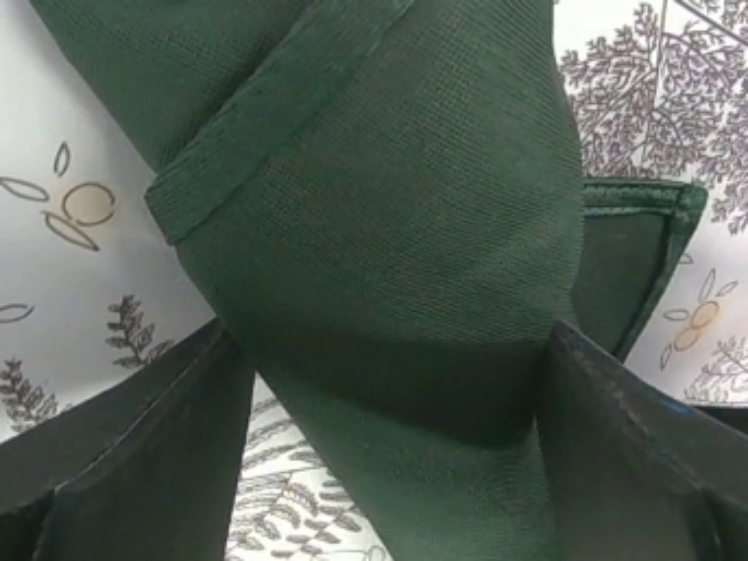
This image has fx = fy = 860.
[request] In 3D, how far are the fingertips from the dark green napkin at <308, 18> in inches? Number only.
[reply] 2.7
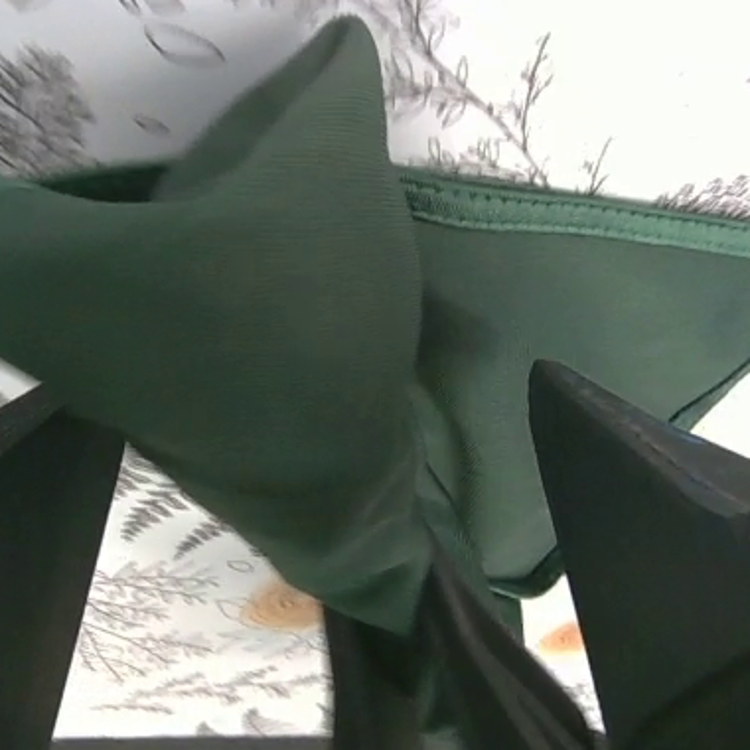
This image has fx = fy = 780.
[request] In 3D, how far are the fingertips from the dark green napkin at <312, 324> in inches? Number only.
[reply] 1.7
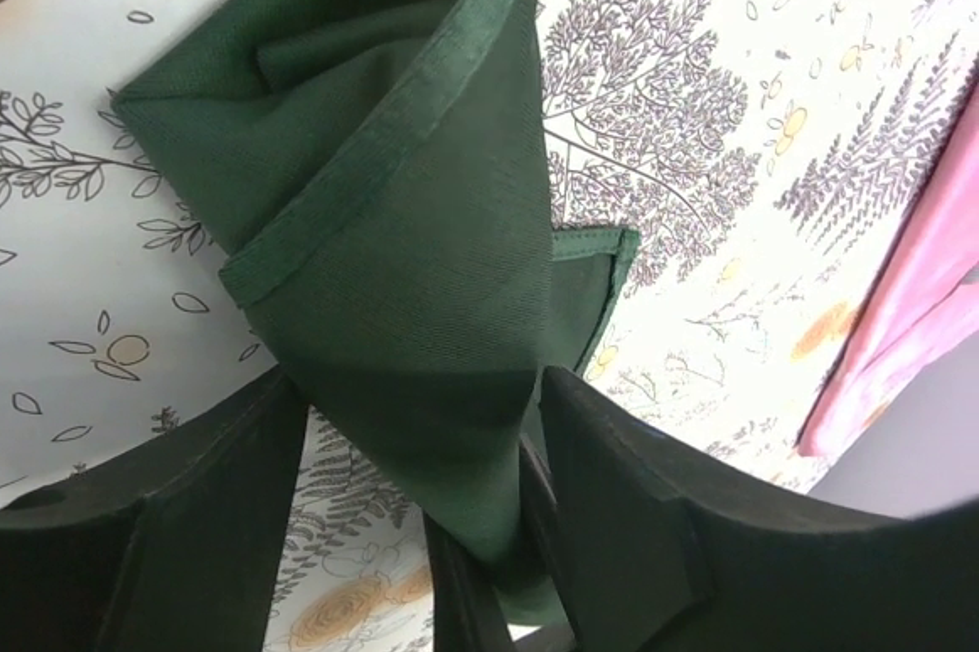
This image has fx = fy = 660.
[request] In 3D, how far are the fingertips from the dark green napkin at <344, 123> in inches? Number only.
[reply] 2.6
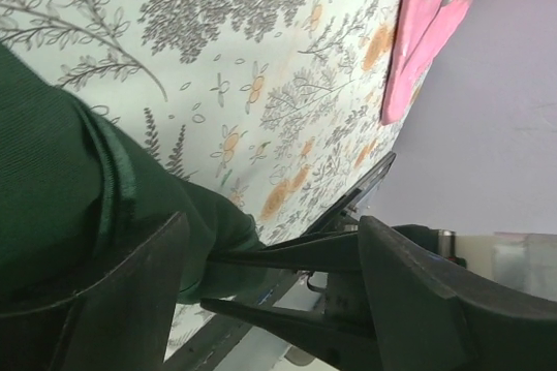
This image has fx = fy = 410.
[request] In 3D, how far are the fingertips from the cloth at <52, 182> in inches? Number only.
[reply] 3.0
